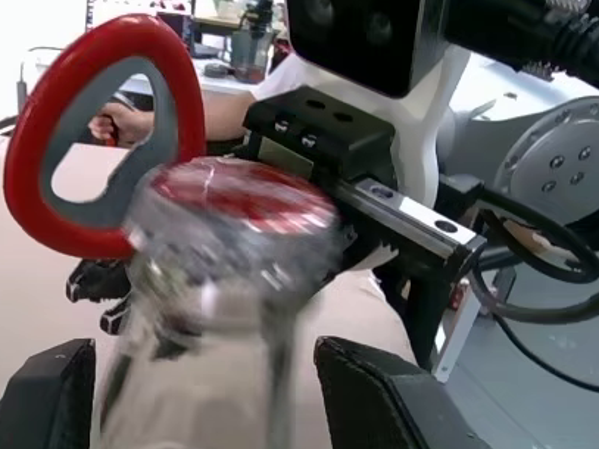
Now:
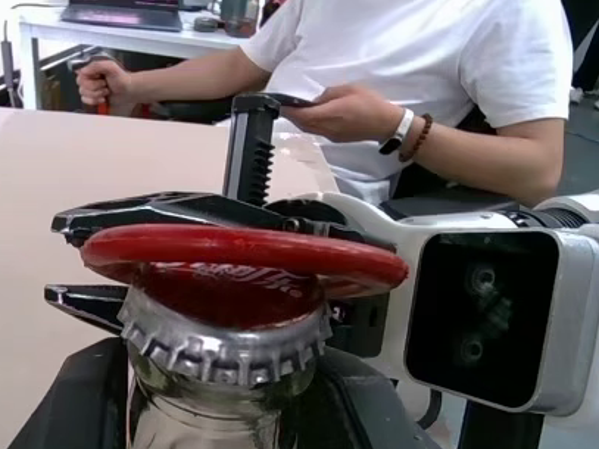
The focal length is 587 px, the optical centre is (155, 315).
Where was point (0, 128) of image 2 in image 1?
hidden
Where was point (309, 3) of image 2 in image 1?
hidden
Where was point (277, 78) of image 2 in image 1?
hidden
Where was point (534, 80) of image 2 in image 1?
hidden
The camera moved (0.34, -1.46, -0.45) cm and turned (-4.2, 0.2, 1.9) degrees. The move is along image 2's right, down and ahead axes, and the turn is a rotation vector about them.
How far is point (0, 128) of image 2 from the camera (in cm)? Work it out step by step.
In image 1: hidden, so can't triangulate
Depth by eye ≈ 63.3 cm
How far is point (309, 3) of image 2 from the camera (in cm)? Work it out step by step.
In image 1: hidden, so can't triangulate
Depth by eye ≈ 97.4 cm
